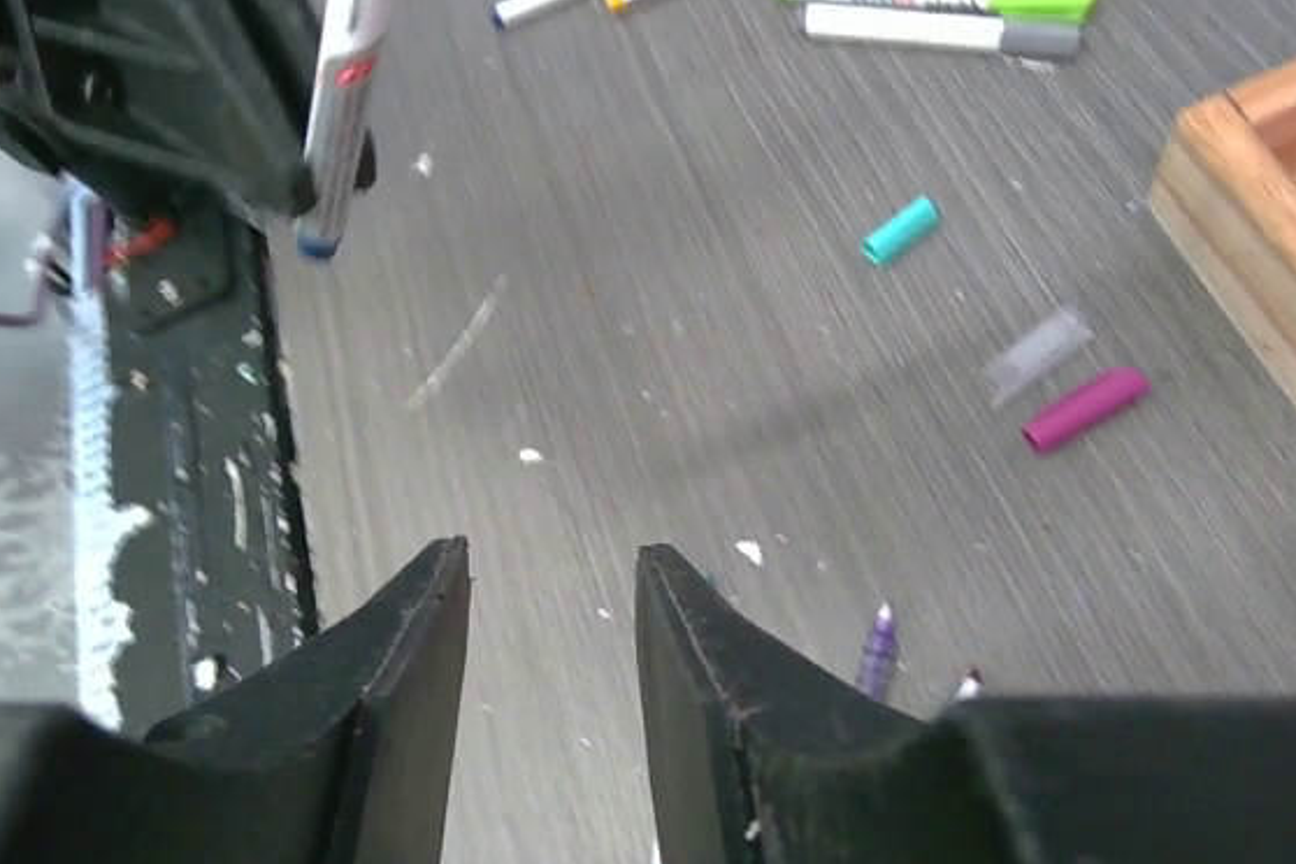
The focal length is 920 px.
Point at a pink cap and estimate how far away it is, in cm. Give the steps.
Position in the image: (1116, 389)
Edges: (1026, 441), (1141, 375)
Size in the image = √((1141 − 1026)² + (441 − 375)²) = 133 px
True size ≈ 4.4 cm
Distance = focal length × true size ÷ size in the image = 920 × 4.4 ÷ 133 = 30.4 cm
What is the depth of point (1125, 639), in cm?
29.7
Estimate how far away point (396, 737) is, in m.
0.089
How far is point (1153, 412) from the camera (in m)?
0.319
